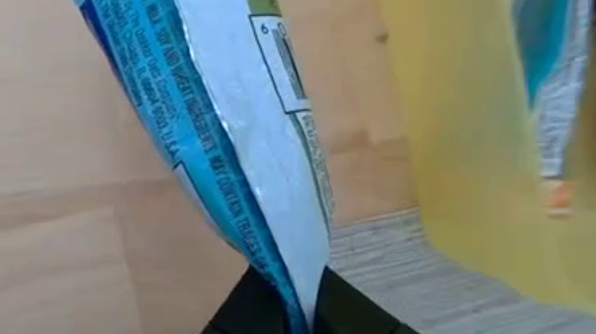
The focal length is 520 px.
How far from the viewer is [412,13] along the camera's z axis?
176 millimetres

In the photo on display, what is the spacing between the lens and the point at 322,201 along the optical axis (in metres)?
0.093

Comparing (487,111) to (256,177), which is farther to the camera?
(487,111)

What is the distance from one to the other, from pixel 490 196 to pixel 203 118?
0.096m

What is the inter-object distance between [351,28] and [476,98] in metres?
0.063

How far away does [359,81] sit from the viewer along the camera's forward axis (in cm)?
19.0

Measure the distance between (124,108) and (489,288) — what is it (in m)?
0.145

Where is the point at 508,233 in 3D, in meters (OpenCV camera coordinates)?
(0.054, 0.017, 0.142)

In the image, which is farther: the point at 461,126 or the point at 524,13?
the point at 524,13

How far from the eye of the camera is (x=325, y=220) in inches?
3.66

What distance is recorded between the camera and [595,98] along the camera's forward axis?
21.7 cm

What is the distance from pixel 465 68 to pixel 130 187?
0.105 m

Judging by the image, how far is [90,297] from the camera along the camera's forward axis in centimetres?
15.6

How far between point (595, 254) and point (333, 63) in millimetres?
125

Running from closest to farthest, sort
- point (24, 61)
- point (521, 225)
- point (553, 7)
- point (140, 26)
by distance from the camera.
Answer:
point (140, 26), point (521, 225), point (24, 61), point (553, 7)

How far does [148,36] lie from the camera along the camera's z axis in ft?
0.258

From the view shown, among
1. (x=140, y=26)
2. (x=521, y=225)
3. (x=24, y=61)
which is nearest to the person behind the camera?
(x=140, y=26)

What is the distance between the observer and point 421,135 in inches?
7.19

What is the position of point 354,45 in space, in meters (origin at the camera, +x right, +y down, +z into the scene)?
(0.019, -0.043, 0.191)

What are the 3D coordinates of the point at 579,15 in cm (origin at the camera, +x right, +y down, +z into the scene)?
(9.0, -4.9, 18.2)

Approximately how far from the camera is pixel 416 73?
0.180 m

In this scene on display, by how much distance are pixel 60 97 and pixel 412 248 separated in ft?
0.429

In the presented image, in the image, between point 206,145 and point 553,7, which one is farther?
point 553,7
